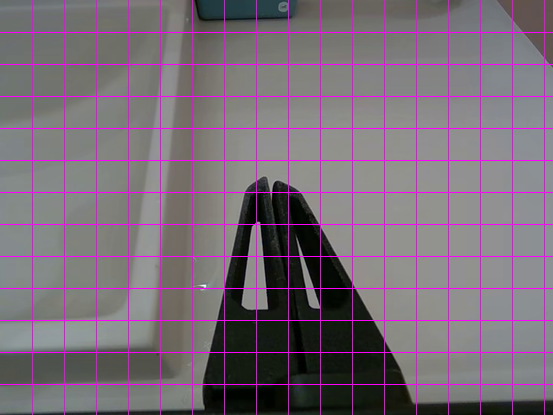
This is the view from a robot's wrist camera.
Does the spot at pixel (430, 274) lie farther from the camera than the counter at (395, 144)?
Nope.

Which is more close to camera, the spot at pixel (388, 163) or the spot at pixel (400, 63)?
spot at pixel (388, 163)

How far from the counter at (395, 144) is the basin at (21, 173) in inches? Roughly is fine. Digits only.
15

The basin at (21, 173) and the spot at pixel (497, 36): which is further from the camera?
spot at pixel (497, 36)

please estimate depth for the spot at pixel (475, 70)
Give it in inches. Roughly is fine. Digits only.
16

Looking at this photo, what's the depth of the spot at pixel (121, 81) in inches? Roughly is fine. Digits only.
15

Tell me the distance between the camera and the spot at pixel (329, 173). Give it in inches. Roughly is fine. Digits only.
13

